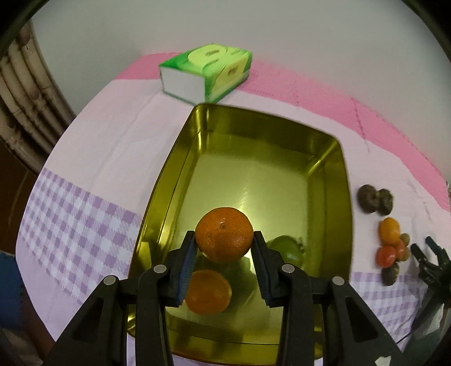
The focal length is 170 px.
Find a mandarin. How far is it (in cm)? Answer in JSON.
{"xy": [224, 231], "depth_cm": 10.7}
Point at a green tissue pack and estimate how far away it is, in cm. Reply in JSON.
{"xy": [202, 74], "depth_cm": 18.7}
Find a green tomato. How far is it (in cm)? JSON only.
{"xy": [292, 250], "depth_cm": 13.3}
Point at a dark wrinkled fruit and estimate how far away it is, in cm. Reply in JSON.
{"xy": [367, 193], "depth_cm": 17.7}
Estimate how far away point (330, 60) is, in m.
0.25
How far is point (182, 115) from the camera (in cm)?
23.1
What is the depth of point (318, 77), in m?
0.30
